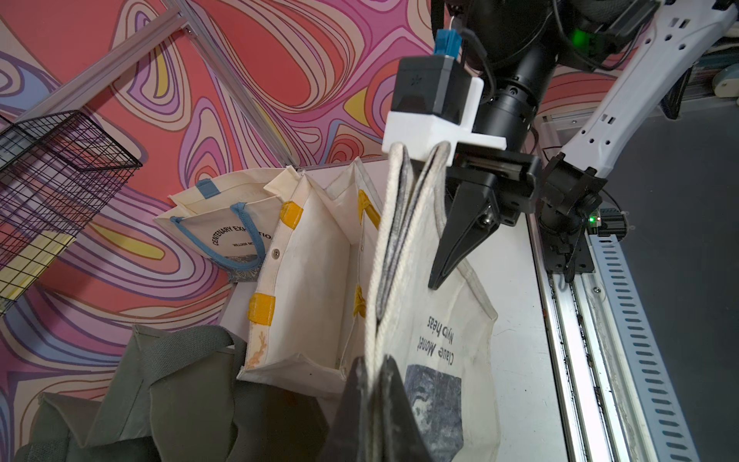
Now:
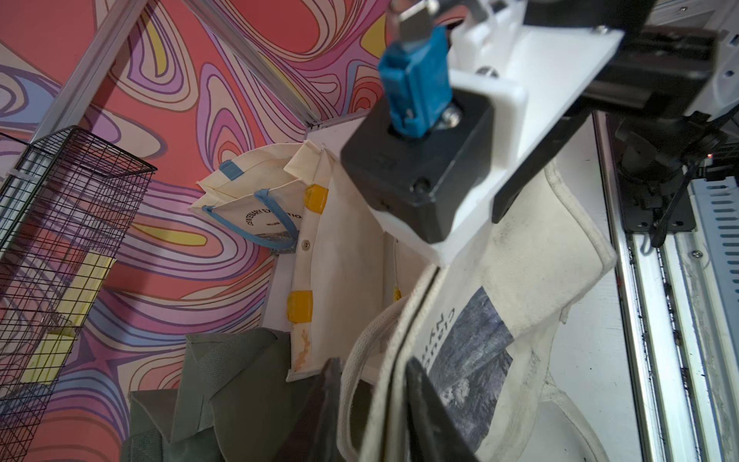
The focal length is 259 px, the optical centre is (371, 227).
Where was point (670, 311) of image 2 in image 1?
[583, 337]
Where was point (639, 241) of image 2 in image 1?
[557, 280]
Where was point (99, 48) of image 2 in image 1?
[109, 63]
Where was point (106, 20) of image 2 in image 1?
[122, 44]
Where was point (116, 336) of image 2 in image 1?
[30, 344]
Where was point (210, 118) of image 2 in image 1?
[196, 143]
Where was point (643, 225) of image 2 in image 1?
[559, 266]
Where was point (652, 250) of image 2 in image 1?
[567, 286]
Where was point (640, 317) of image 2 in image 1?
[561, 343]
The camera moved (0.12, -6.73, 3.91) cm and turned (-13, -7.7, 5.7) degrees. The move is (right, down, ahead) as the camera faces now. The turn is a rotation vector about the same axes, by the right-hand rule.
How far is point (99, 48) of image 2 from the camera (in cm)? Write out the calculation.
Match in image 1: (109, 63)
Lens distortion: small, but non-square pixels can throw off triangulation
Depth ≈ 43.3 cm
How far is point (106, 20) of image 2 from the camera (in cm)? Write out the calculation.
Match in image 1: (122, 44)
Lens distortion: small, but non-square pixels can throw off triangulation
Depth ≈ 44.9 cm
